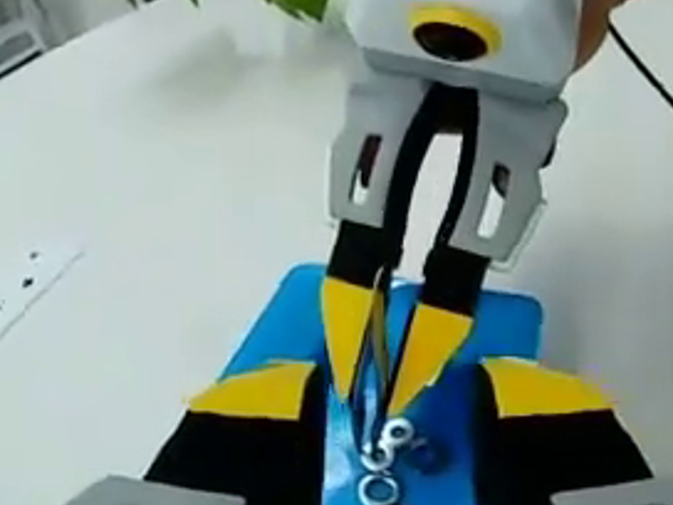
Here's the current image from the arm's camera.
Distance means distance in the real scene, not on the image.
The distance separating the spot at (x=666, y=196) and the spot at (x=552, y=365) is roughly 17.3 cm.
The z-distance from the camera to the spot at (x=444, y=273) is 18.1 cm.
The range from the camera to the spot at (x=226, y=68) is 64.5 cm.
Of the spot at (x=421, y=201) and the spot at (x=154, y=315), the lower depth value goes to the spot at (x=154, y=315).
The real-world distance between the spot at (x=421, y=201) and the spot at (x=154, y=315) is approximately 20.0 cm.
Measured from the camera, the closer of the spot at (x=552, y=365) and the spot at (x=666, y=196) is the spot at (x=552, y=365).
